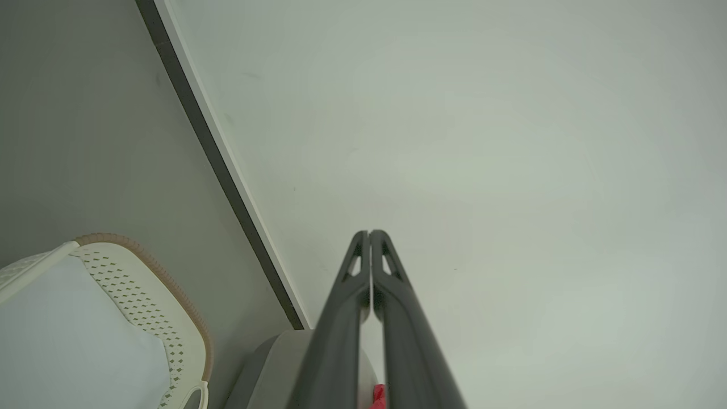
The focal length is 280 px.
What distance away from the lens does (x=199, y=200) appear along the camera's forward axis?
657 mm

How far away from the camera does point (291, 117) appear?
63.4 cm

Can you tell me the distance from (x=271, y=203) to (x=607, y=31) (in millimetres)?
819

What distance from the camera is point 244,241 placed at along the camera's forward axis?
2.624 ft

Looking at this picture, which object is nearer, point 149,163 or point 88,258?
point 88,258

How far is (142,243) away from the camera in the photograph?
1.654ft

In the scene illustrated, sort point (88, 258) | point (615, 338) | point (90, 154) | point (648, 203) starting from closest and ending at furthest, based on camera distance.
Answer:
point (88, 258) → point (90, 154) → point (648, 203) → point (615, 338)

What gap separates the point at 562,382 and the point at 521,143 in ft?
3.162

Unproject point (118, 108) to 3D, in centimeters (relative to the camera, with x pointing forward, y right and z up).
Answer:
(48.8, -44.8, 19.9)

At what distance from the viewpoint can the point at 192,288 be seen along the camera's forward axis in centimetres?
60.1

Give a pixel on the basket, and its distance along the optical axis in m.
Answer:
(165, 317), 0.419 m

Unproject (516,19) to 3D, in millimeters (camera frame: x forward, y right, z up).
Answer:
(506, 287, 372)

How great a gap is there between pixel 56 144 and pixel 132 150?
0.408ft

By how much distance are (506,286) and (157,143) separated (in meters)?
0.955

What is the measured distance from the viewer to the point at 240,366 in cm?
71.0

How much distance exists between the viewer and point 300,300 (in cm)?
92.8

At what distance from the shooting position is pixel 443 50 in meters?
0.543

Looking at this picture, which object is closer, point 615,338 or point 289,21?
point 289,21
